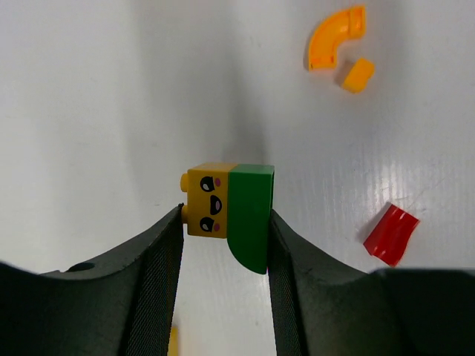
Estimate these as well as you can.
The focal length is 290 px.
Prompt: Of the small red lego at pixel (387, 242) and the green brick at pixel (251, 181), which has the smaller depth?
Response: The green brick

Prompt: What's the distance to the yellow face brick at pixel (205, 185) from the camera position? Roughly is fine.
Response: 13 cm

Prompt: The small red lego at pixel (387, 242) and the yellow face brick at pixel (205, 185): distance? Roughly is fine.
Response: 12 cm

